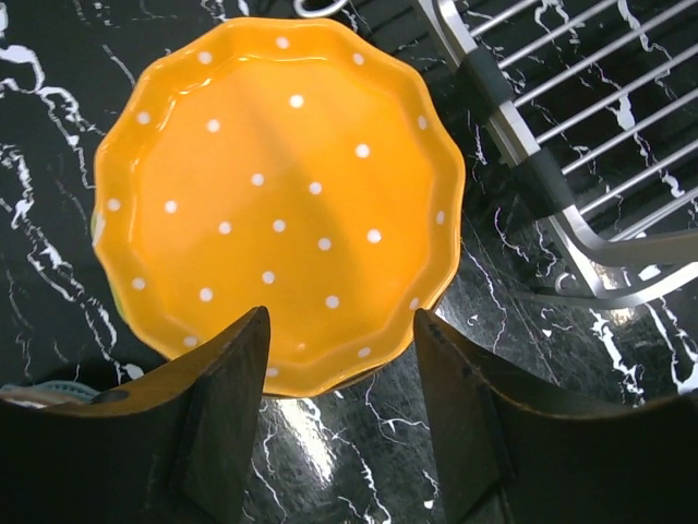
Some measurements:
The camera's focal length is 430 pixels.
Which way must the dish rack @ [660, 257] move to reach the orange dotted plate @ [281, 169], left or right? left
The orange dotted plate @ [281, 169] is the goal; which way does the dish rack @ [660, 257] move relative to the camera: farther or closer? farther
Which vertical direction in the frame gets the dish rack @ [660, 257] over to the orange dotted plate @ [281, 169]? up
